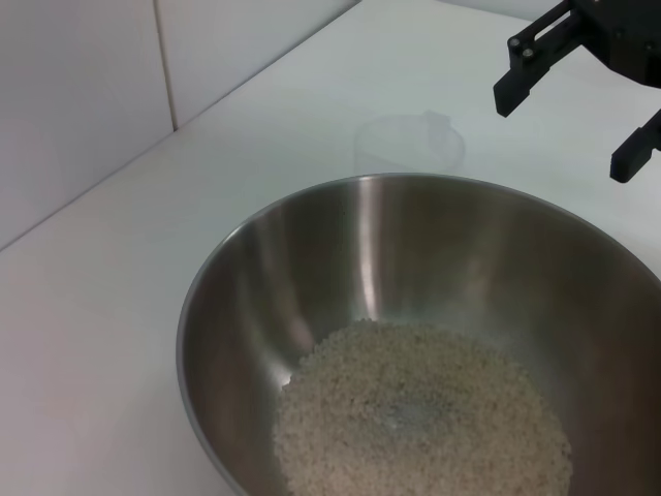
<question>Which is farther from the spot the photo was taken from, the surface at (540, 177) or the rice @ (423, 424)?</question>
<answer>the surface at (540, 177)</answer>
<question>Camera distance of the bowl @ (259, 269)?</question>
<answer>330 millimetres</answer>
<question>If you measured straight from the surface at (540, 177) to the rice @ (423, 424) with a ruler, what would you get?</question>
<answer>256 millimetres</answer>
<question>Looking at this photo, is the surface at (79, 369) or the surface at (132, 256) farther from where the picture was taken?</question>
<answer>the surface at (132, 256)</answer>
